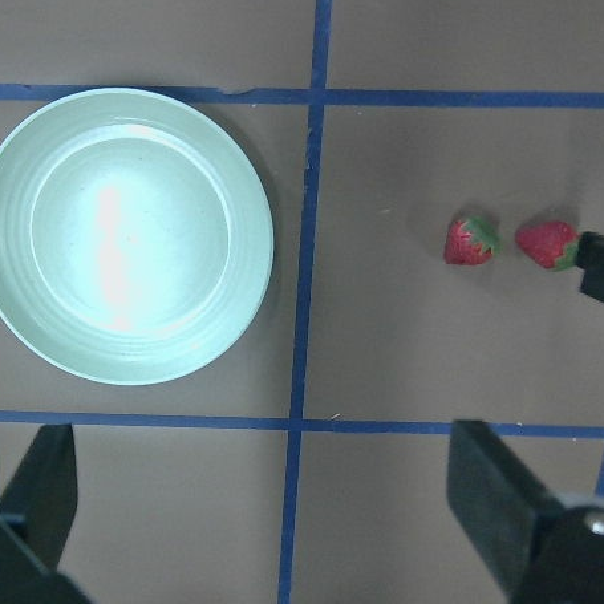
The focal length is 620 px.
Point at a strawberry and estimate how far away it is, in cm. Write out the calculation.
Location: (473, 238)
Edges: (471, 217), (471, 264)
Span in pixels = 264 - 217 = 47 px
Real span ≈ 3.1 cm
Distance from the camera = focal length × real span / span in pixels = 620 × 3.1 / 47 = 40.9 cm
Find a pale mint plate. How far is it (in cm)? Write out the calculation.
Location: (124, 228)
Edges: (123, 89), (123, 384)
Span in pixels = 384 - 89 = 295 px
Real span ≈ 19.6 cm
Distance from the camera = focal length × real span / span in pixels = 620 × 19.6 / 295 = 41.2 cm
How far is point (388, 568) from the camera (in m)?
0.504
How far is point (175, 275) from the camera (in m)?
0.430
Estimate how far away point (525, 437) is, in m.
0.464
